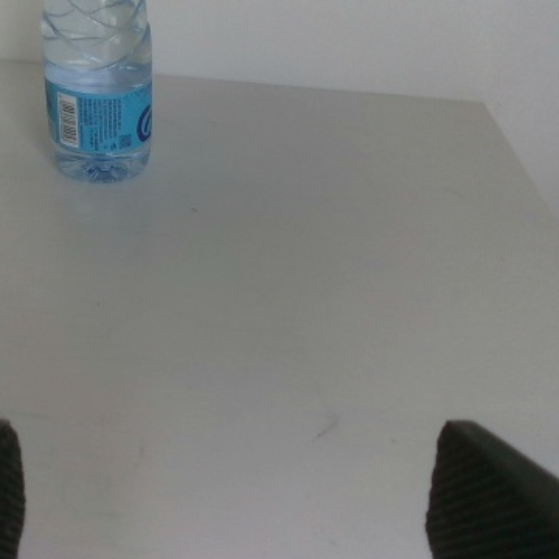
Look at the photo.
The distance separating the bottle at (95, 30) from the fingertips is 0.34 m.
